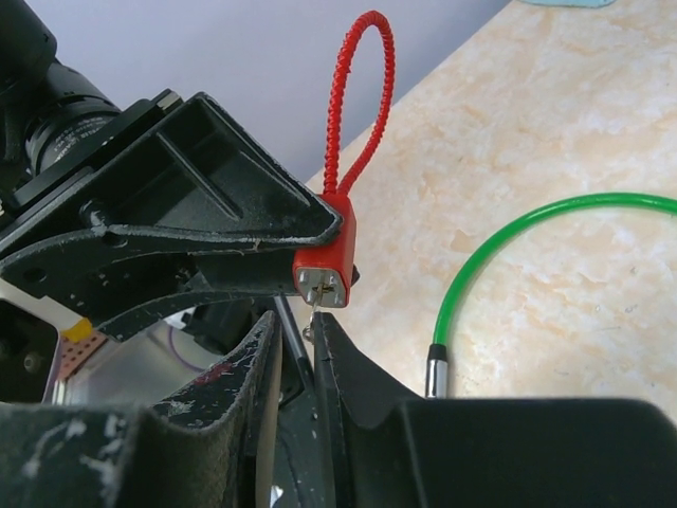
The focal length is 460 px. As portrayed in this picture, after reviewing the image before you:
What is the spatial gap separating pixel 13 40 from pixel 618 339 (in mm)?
473

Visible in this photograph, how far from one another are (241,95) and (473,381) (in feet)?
1.789

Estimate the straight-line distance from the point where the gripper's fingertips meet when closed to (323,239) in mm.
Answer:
27

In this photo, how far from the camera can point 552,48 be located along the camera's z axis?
2.090 feet

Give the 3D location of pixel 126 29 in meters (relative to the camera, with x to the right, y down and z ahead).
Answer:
(-0.295, -0.312, 0.615)

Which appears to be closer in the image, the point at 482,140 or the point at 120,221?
the point at 120,221

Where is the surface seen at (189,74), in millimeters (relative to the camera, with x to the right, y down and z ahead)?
(-225, -271, 678)

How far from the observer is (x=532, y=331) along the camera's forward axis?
45.4 cm

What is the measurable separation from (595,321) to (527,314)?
0.196ft

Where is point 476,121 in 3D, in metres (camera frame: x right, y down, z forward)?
(0.191, -0.185, 0.648)

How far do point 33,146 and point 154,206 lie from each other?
89 mm

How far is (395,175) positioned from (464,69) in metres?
0.206

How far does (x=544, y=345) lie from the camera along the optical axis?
442 mm

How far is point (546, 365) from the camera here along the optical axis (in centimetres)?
43.1

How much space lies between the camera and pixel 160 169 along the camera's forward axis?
0.582 feet

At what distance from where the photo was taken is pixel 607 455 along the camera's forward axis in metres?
0.033

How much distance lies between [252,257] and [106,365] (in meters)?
0.843

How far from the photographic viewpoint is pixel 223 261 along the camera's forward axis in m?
0.196

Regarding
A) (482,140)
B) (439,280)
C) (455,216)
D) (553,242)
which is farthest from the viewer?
(482,140)

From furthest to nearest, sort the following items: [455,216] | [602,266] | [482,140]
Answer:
[482,140]
[455,216]
[602,266]

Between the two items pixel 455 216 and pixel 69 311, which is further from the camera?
pixel 455 216

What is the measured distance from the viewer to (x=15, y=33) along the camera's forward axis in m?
0.190

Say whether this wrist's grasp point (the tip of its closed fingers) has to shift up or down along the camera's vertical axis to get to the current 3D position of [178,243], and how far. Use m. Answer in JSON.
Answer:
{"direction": "up", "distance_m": 0.025}

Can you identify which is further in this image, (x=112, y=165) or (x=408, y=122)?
(x=408, y=122)

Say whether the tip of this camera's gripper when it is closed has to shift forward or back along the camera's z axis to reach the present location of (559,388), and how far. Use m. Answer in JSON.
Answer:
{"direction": "forward", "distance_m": 0.267}

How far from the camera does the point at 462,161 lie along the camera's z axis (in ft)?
2.049

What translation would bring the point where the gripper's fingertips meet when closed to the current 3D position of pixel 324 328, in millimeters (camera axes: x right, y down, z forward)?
(9, -1, -24)
